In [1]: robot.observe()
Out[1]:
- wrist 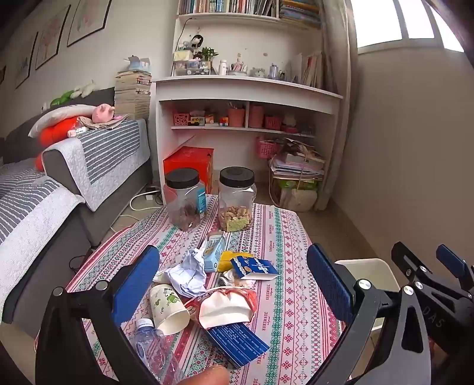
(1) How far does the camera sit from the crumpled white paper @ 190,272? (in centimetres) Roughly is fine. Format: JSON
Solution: {"answer_cm": 32}
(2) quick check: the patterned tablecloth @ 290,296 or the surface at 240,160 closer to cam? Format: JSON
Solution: {"answer": "patterned tablecloth @ 290,296"}
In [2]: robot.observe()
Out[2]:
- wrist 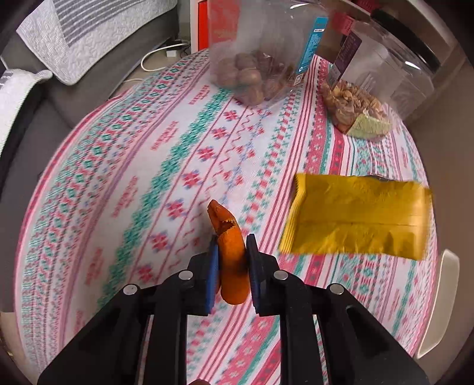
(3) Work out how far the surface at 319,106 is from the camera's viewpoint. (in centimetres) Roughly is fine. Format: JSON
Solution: {"answer_cm": 20}
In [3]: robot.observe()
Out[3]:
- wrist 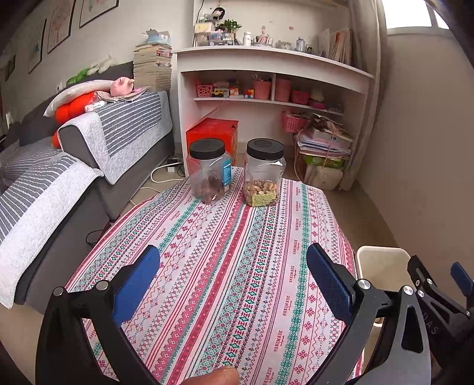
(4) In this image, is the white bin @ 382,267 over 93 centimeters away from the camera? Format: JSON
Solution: {"answer": false}
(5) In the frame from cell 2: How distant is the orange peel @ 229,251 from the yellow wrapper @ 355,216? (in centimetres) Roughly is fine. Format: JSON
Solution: {"answer_cm": 13}
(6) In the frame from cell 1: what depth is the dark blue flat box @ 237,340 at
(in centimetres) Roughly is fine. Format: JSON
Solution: {"answer_cm": 21}
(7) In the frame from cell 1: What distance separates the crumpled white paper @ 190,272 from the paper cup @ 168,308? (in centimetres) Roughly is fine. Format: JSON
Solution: {"answer_cm": 9}
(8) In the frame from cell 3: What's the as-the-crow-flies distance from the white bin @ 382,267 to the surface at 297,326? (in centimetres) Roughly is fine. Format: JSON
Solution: {"answer_cm": 38}
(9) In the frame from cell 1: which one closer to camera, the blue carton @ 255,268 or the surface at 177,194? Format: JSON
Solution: {"answer": "blue carton @ 255,268"}
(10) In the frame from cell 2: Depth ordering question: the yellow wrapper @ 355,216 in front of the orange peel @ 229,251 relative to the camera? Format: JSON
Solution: {"answer": false}
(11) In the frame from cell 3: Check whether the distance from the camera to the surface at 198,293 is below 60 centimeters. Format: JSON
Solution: {"answer": true}
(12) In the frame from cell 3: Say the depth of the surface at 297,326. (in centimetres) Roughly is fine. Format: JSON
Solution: {"answer_cm": 25}
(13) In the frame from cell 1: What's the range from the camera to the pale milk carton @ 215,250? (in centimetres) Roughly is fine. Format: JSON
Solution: {"answer_cm": 39}
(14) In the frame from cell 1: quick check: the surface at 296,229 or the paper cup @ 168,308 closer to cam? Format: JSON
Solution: {"answer": "paper cup @ 168,308"}
